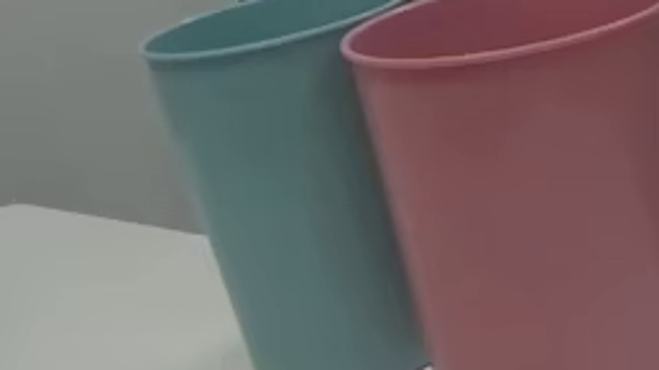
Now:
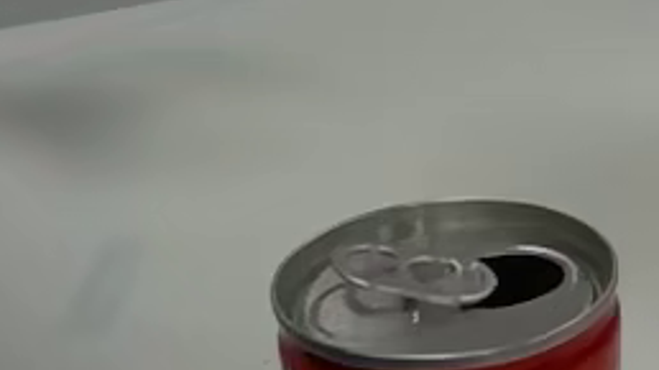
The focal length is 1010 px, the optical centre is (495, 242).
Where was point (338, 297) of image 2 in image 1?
out of view
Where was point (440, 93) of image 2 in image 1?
out of view
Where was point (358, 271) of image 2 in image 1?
out of view
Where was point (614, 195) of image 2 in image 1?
out of view
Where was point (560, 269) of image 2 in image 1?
out of view
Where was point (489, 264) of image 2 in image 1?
out of view
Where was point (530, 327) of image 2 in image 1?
out of view
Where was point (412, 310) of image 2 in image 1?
out of view
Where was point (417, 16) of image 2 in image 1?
out of view
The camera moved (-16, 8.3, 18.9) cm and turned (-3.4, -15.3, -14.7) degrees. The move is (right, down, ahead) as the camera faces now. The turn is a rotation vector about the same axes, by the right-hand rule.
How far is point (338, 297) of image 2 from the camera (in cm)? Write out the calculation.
In image 1: out of view, so can't triangulate
Estimated depth ≈ 14.8 cm
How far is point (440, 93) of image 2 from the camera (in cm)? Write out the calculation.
In image 1: out of view, so can't triangulate
Estimated depth ≈ 58.5 cm
